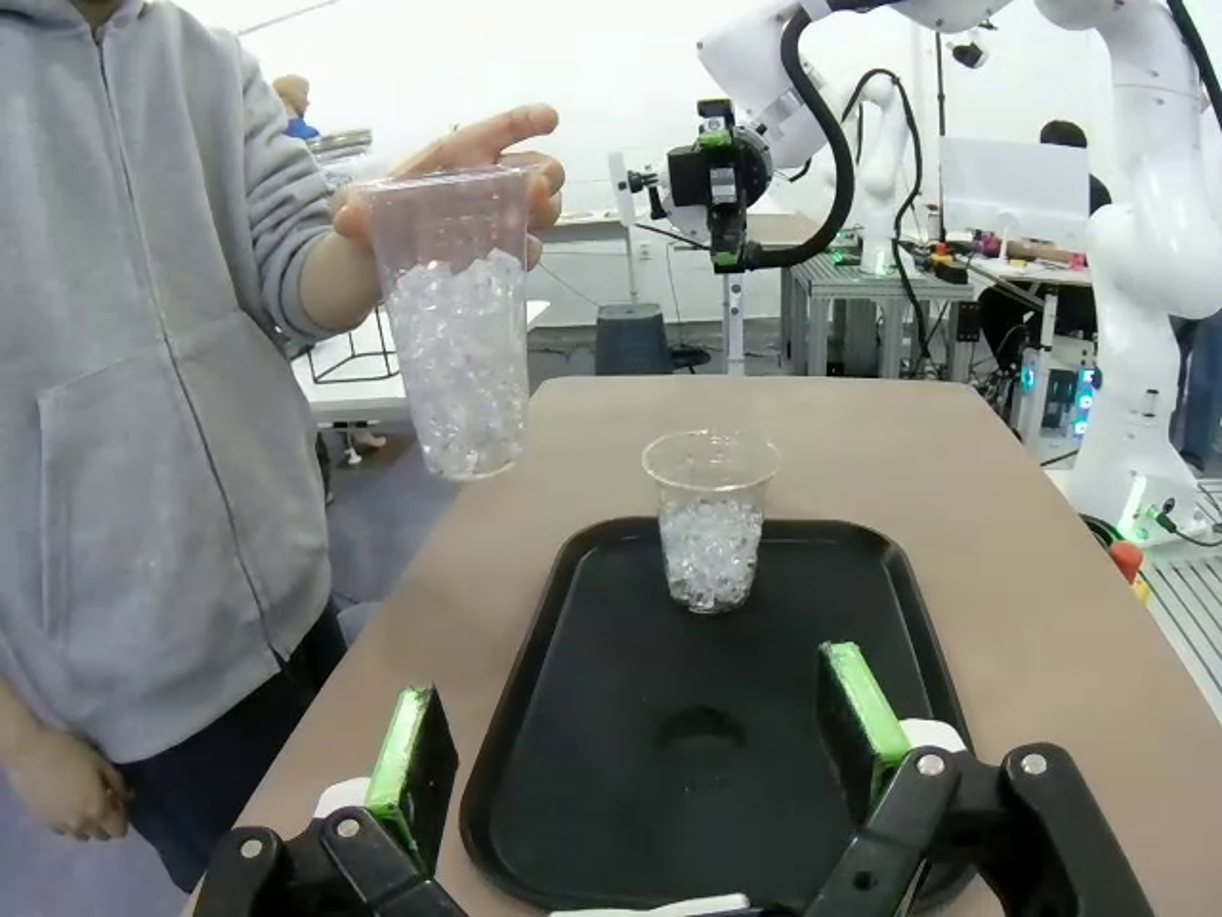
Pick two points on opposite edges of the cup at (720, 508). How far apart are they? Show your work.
Real span ≈ 12.4 cm
Edges: (704, 431), (741, 605)
Span in the image = √((741 - 704)² + (605 - 431)²) = 178 px
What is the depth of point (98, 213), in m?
0.346
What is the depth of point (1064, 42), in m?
2.845
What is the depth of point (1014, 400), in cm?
255.0
